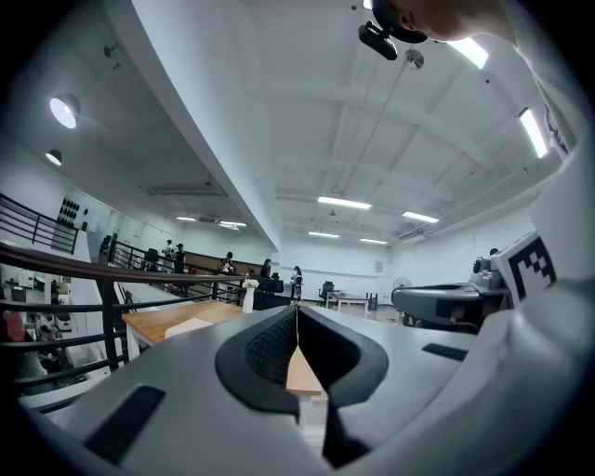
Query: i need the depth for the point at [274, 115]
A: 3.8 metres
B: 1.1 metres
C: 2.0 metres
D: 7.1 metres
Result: C
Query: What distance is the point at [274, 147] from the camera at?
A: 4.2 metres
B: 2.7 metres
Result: B
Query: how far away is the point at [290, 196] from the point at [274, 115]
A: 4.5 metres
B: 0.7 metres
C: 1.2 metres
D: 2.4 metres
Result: D
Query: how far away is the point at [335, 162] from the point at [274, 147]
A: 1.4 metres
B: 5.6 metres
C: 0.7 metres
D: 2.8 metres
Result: A
